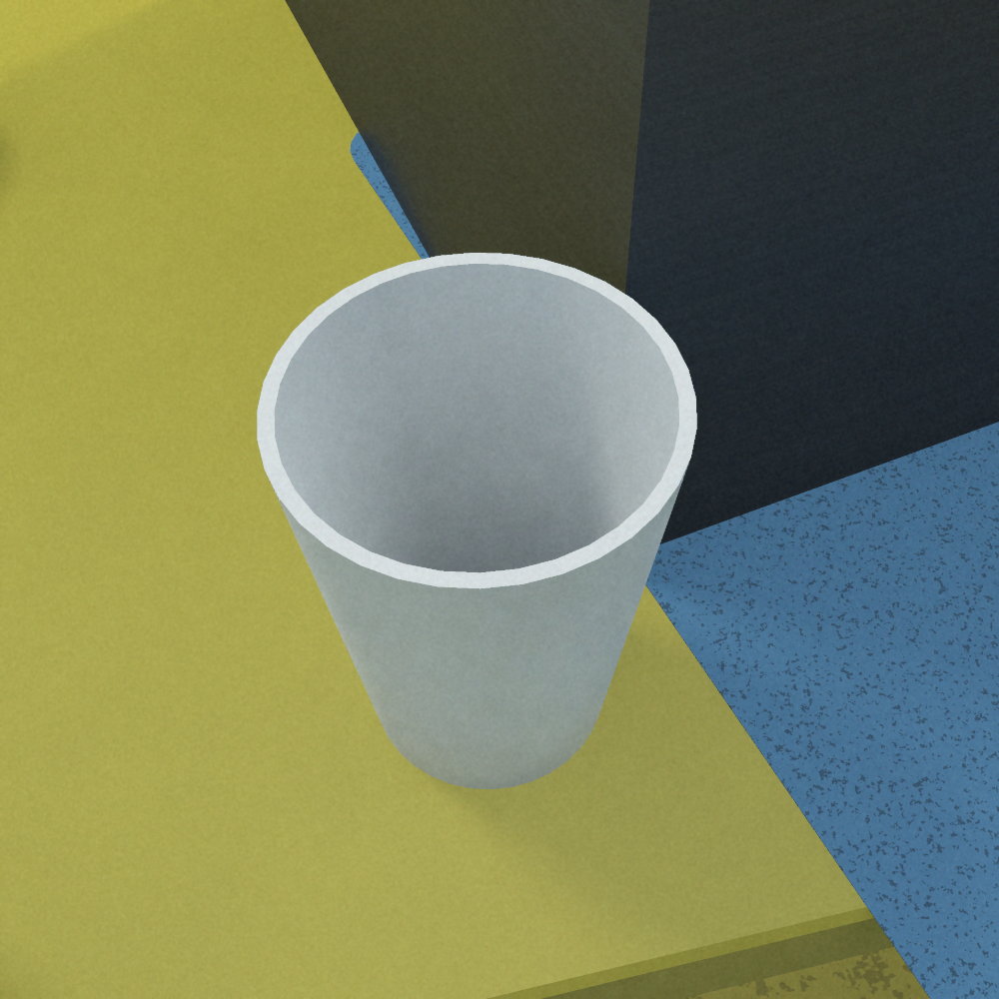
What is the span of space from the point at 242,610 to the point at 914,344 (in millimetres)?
172

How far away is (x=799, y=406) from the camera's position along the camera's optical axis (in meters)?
0.311

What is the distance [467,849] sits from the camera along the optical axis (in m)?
0.288

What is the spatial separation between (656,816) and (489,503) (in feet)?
0.256

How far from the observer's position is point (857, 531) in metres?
0.336

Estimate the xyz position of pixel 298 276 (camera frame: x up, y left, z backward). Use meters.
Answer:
(0.066, 0.059, -0.395)

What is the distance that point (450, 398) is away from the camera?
277 millimetres

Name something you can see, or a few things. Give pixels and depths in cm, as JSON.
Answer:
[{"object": "cup", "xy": [480, 476], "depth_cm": 29.5}]

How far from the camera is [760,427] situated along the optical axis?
1.022 ft

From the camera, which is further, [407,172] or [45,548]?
[407,172]

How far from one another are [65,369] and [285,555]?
0.093 metres

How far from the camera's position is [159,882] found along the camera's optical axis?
285mm

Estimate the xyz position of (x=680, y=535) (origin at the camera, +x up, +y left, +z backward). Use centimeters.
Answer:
(-0.9, -4.6, -33.5)

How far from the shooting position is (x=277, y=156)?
1.403 feet

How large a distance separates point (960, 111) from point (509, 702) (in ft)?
0.465

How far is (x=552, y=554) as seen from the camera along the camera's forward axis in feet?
1.007

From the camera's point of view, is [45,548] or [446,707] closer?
[446,707]

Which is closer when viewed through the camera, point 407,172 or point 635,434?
point 635,434
